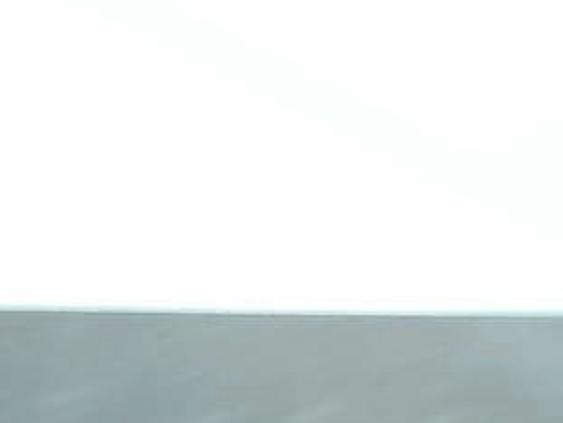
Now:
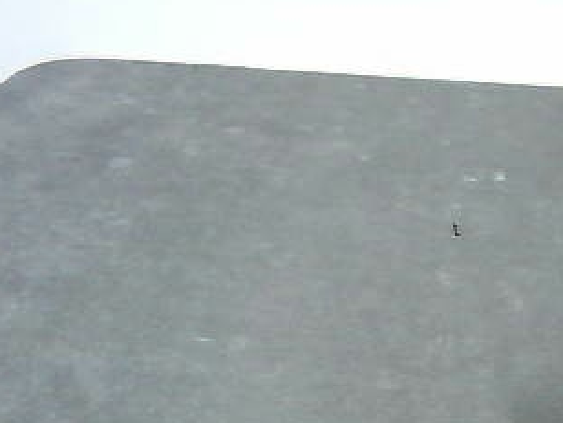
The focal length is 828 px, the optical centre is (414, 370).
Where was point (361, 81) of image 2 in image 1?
[87, 310]
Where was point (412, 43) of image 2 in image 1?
[135, 277]
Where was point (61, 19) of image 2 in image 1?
out of view
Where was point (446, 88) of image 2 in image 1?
[172, 314]
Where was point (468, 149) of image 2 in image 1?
[190, 385]
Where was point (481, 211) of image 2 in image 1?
out of view
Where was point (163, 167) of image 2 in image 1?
out of view
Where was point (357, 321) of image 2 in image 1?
out of view
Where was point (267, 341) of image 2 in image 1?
out of view
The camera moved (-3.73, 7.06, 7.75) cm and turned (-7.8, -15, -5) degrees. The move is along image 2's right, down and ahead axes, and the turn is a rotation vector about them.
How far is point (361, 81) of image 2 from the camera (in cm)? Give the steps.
Same point in image 1: (87, 310)
Lens distortion: small
Without the rotation = (87, 310) rotated by (7.8, 15, 5) degrees = (326, 184)
Shift in y = 184 - 81 = 103 px
Pixels from centre = 184 - 370 = -186 px
Depth = (focal length * move down - pixels from centre * move ahead) / shift = (828 * 7.06 - (-186) * 7.75) / 103 = (5845.68 - (-1441.5)) / 103 = 7287.18 / 103 = 70.7 cm
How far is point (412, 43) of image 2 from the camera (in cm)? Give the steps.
Same point in image 1: (135, 277)
Lens distortion: small
Without the rotation = (135, 277) rotated by (7.8, 15, 5) degrees = (371, 153)
Shift in y = 153 - 43 = 110 px
Pixels from centre = 153 - 370 = -217 px
Depth = (focal length * move down - pixels from centre * move ahead) / shift = (828 * 7.06 - (-217) * 7.75) / 110 = (5845.68 - (-1681.75)) / 110 = 7527.43 / 110 = 68.4 cm
